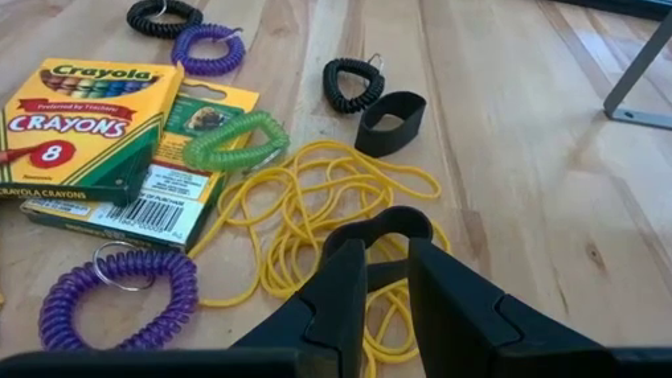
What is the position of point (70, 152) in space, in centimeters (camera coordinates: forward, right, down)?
(19.5, -11.8, -1.6)

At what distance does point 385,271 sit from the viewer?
175 mm

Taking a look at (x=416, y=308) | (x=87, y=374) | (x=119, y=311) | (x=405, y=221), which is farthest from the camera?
(x=405, y=221)

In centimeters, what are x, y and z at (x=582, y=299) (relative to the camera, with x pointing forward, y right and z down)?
(20.3, 12.1, 5.4)

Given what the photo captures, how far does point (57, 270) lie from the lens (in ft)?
0.586

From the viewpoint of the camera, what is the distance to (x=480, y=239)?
221 mm

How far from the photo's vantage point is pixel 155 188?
0.201 m

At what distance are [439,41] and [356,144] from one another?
0.171 m

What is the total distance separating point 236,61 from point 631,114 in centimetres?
30.4

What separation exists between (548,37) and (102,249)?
0.416 m

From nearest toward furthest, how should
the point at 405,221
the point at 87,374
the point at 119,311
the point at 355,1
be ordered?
the point at 87,374, the point at 119,311, the point at 405,221, the point at 355,1

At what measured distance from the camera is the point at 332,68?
29.6 cm

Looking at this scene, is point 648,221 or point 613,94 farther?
point 613,94

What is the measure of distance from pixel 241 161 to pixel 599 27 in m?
0.437

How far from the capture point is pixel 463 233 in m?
0.222

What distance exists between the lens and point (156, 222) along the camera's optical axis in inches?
7.42

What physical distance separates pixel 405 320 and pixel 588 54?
35.1cm

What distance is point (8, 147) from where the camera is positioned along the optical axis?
7.61 inches

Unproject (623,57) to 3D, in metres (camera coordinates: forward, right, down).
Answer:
(0.404, 0.281, -0.129)

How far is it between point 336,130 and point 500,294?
0.201 meters

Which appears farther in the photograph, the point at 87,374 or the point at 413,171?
the point at 413,171

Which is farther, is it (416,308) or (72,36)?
(72,36)

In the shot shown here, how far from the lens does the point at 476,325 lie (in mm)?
63
